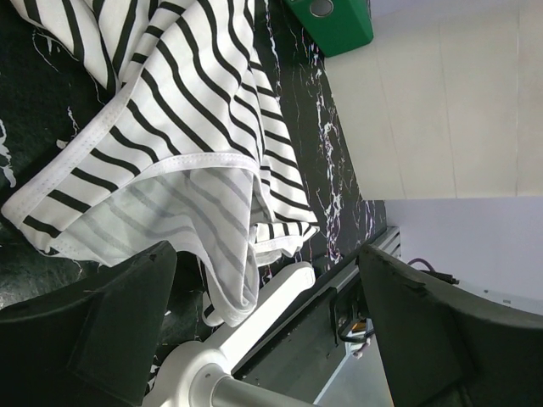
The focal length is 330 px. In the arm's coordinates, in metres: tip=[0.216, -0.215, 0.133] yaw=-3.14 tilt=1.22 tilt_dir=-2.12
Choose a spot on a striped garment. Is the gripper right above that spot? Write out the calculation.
Striped garment: at (185, 161)
Going straight down, the gripper lands at: (116, 240)
Error right in the image: about 0.029 m
Error up in the image: about 0.055 m
Image right, in the arm's axes = (cos(yaw), sin(yaw)) = (cos(-3.14), sin(-3.14)) = (-1.000, -0.002)
Image up, in the arm's axes = (-sin(yaw), cos(yaw)) = (0.002, -1.000)
Move = error right * image right + error up * image up = 0.029 * (-1.000, -0.002) + 0.055 * (0.002, -1.000) = (-0.029, -0.055) m
Target = tip + move = (0.216, -0.215) + (-0.029, -0.055) = (0.187, -0.270) m
Length of the move = sqrt((-0.029)^2 + (-0.055)^2) = 0.062 m
Lined up (within 0.02 m)? 0.062 >= 0.02, so no
